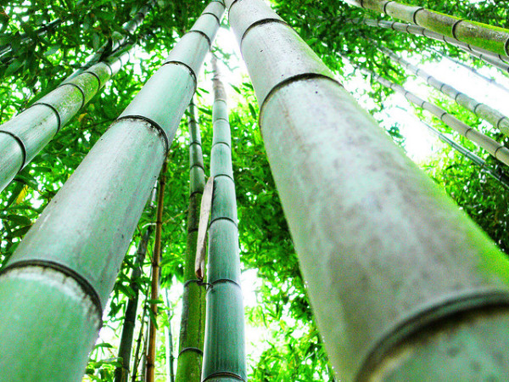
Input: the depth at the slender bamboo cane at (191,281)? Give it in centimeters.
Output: approximately 230.0 centimeters
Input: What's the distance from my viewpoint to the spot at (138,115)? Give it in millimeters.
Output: approximately 1618 millimeters
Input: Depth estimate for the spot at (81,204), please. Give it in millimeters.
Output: approximately 1359 millimeters
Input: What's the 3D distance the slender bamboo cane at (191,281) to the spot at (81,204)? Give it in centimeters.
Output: approximately 101.2 centimeters
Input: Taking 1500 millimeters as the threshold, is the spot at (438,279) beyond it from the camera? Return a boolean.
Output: false
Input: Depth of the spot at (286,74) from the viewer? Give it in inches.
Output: approximately 55.0 inches
